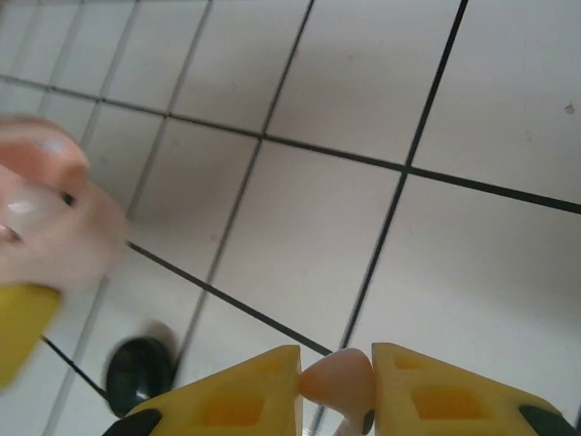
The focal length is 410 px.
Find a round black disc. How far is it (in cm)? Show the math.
Location: (138, 372)
Endpoints: (104, 389), (170, 352)
Apparent size = √((170 - 104)² + (389 - 352)²) = 76 px
Actual size ≈ 4.4 cm
Distance from the camera = focal length × actual size / apparent size = 410 × 4.4 / 76 = 23.7 cm
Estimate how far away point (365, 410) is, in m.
0.091
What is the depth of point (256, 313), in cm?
22.9
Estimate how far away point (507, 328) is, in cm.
16.7
